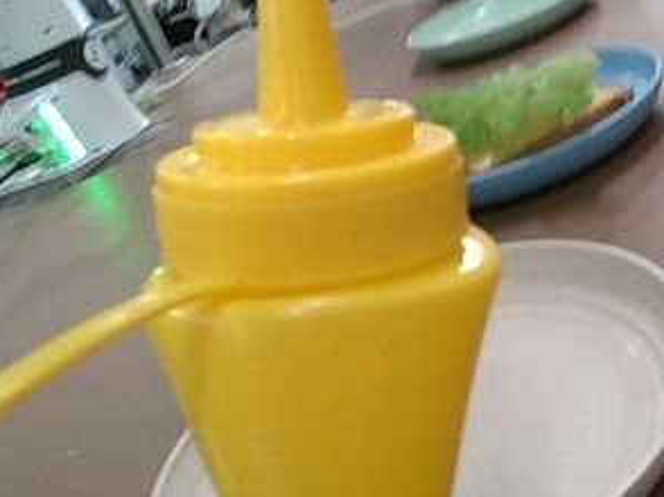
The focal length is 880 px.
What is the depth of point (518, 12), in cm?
86.7
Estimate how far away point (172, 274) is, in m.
0.097
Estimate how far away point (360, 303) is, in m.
0.090
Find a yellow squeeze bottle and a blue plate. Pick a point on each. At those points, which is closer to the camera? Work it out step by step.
Yellow squeeze bottle: at (321, 371), depth: about 9.1 cm
Blue plate: at (633, 66), depth: about 55.3 cm
Comparison: 9.1 < 55.3
Closer to the camera: yellow squeeze bottle
